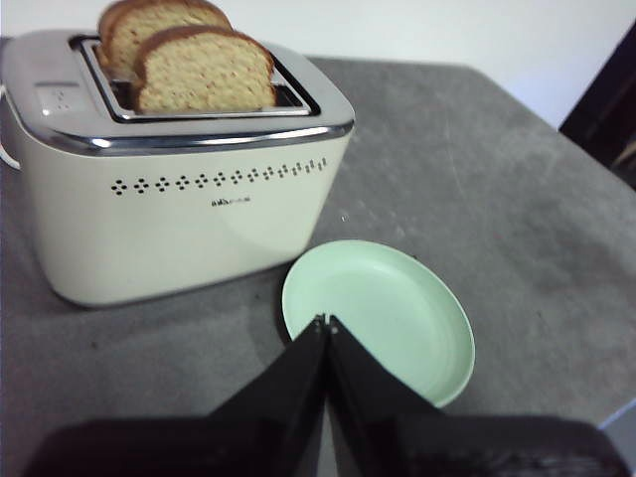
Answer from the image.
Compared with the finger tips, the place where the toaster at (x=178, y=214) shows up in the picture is higher.
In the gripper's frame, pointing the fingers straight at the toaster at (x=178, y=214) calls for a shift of 10.9 cm to the left and 2.8 cm down.
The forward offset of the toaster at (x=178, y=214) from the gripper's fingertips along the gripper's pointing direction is 20.6 cm.
